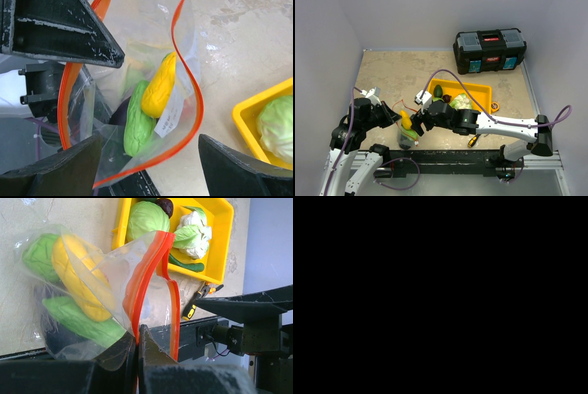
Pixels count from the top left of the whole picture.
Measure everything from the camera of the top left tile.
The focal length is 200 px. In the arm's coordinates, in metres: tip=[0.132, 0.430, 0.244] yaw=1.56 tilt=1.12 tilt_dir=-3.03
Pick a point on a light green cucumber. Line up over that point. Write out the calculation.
Light green cucumber: at (137, 124)
Going straight down, the gripper lands at: (177, 154)
Error right in the picture ≈ -0.041 m
Error up in the picture ≈ 0.035 m
Picture right, in the arm's axes = (cos(yaw), sin(yaw)) = (cos(1.56), sin(1.56)) = (0.011, 1.000)
Picture up, in the arm's axes = (-sin(yaw), cos(yaw)) = (-1.000, 0.011)
Move = error right × picture right + error up × picture up = -0.041 × (0.011, 1.000) + 0.035 × (-1.000, 0.011) = (-0.035, -0.041) m
New position = tip + move = (0.132, 0.430) + (-0.035, -0.041) = (0.097, 0.389) m
Distance to move = √((-0.035)² + (-0.041)²) = 0.054 m
Lined up before moving (within 0.02 m)? 0.054 ≥ 0.02, so no
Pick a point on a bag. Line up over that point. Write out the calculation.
Bag: at (146, 38)
Going straight down, the gripper lands at: (177, 154)
Error right in the picture ≈ -0.058 m
Error up in the picture ≈ 0.254 m
Picture right, in the arm's axes = (cos(yaw), sin(yaw)) = (cos(1.56), sin(1.56)) = (0.011, 1.000)
Picture up, in the arm's axes = (-sin(yaw), cos(yaw)) = (-1.000, 0.011)
Move = error right × picture right + error up × picture up = -0.058 × (0.011, 1.000) + 0.254 × (-1.000, 0.011) = (-0.255, -0.055) m
New position = tip + move = (0.132, 0.430) + (-0.255, -0.055) = (-0.123, 0.375) m
Distance to move = √((-0.255)² + (-0.055)²) = 0.261 m
Lined up before moving (within 0.02 m)? 0.261 ≥ 0.02, so no
